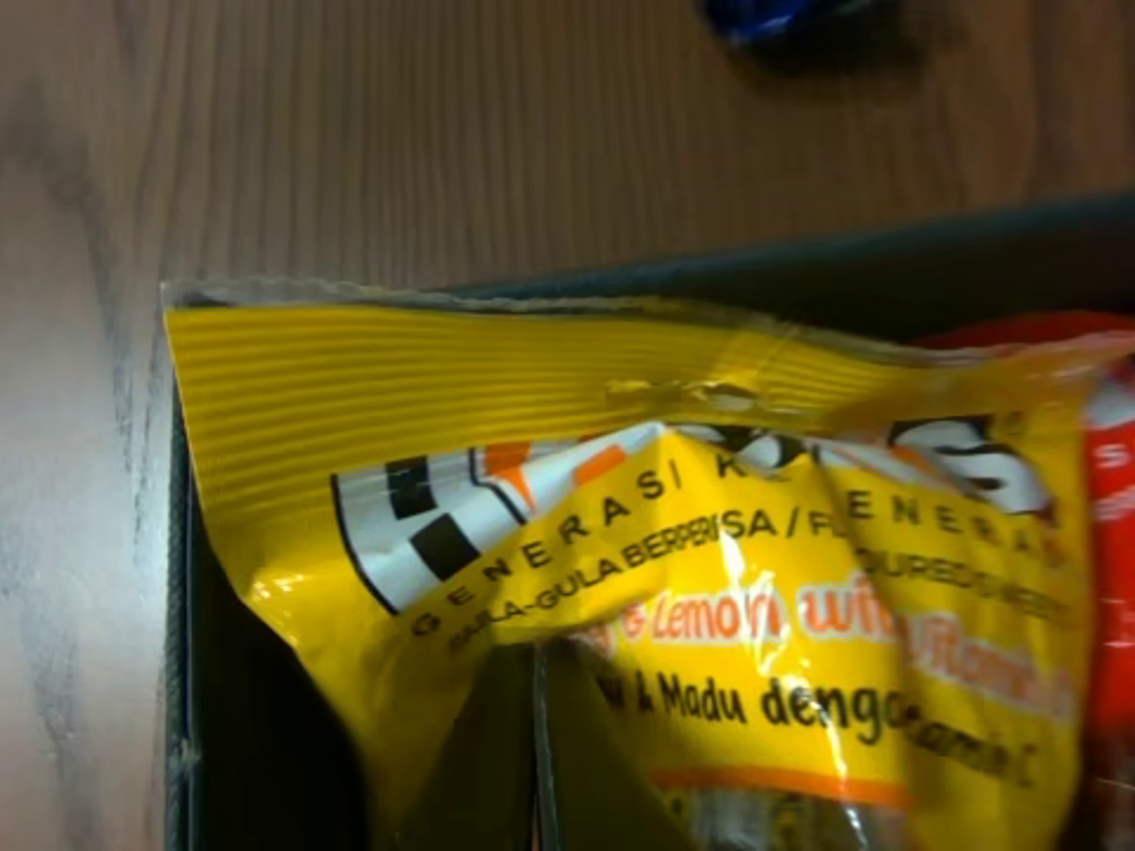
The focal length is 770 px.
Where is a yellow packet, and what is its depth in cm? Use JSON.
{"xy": [769, 499], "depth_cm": 8.6}
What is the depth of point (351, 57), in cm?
17.8
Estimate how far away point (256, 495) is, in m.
0.083
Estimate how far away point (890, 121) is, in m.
0.148
